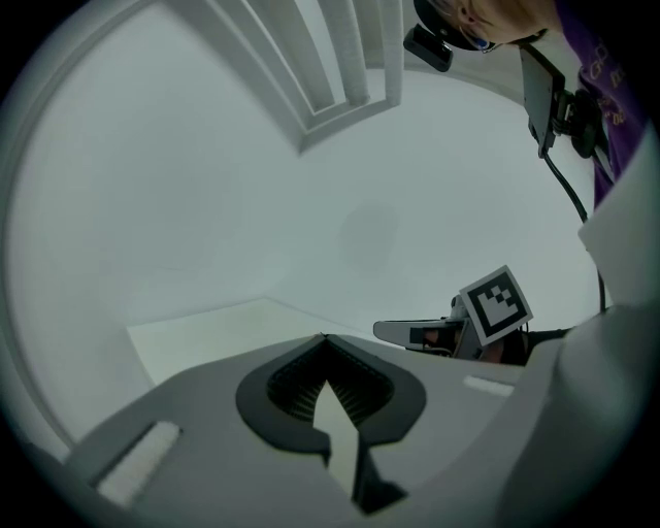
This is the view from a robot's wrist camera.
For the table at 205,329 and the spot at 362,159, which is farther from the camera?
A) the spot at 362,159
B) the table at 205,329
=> A
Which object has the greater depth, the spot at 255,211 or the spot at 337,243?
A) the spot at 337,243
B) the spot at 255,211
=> A
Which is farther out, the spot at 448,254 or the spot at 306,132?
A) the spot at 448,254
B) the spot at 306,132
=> B
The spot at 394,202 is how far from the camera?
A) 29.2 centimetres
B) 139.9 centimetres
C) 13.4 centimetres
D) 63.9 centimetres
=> D
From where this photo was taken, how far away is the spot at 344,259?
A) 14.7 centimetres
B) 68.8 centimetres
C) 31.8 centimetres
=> B
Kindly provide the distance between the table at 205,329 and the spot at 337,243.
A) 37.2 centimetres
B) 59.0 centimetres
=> B
